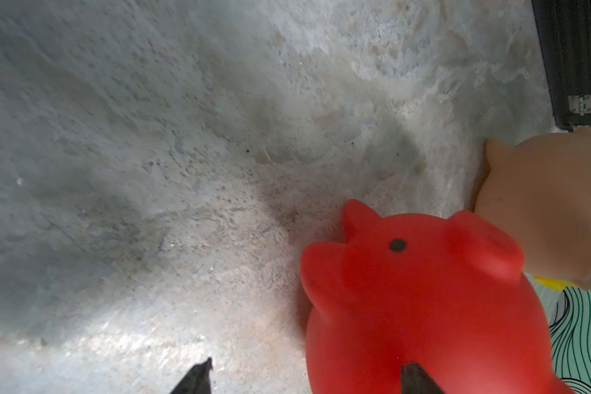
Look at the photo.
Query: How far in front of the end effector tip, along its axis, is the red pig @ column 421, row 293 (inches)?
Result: 1.0in
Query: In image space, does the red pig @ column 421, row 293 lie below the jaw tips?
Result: no
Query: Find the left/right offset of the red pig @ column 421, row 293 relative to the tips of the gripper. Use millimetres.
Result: 46mm to the right
